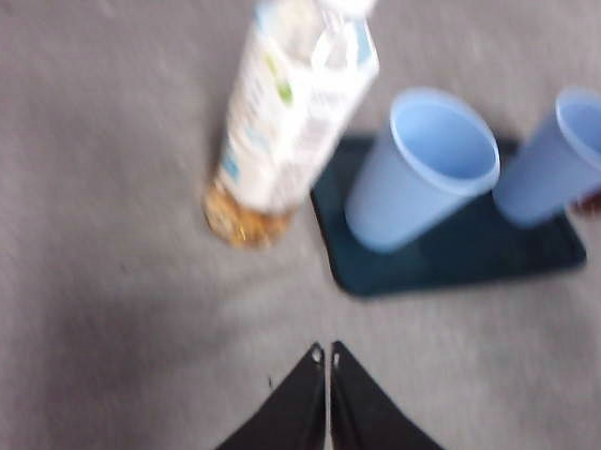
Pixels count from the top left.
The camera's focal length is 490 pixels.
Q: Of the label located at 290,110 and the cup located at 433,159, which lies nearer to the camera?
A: The label
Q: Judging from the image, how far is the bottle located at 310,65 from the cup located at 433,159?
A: ~17.8 cm
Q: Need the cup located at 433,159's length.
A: ~12.2 cm
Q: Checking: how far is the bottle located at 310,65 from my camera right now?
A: ~23.0 cm
